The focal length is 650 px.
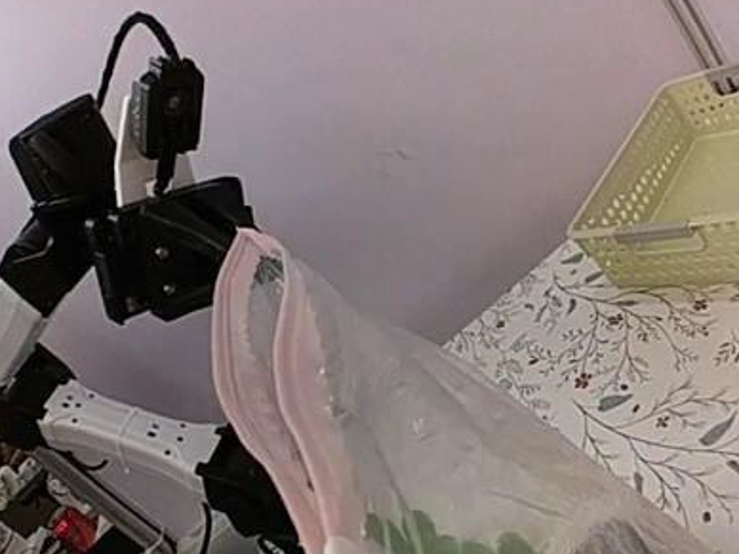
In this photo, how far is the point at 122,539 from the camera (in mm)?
905

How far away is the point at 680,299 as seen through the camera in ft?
1.785

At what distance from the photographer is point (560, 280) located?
2.326 feet

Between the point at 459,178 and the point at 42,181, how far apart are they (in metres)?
0.512

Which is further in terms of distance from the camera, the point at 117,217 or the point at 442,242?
the point at 442,242

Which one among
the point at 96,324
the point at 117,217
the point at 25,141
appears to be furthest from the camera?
the point at 96,324

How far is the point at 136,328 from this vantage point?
2.436 feet

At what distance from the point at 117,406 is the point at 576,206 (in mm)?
607

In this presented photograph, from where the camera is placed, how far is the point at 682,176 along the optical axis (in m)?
0.686

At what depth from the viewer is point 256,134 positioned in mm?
727

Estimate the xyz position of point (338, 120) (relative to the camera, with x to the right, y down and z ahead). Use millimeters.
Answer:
(-37, -182, 742)

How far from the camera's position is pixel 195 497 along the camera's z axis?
83.0cm

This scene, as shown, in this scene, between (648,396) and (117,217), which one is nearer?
(117,217)

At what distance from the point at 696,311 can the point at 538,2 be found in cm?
44.4

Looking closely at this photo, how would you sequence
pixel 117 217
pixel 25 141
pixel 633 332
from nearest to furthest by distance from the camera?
pixel 117 217
pixel 25 141
pixel 633 332

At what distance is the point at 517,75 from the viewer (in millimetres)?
767

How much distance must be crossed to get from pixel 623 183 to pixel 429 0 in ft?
1.018

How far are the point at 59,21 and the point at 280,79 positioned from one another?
268 millimetres

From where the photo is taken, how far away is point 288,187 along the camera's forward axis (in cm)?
75.0

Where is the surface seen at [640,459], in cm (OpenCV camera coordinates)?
(20.2, 13.3, 43.9)

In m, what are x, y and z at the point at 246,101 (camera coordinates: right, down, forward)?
(-0.140, -0.200, 0.716)

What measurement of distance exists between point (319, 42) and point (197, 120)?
0.414 m

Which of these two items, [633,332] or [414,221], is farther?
[414,221]
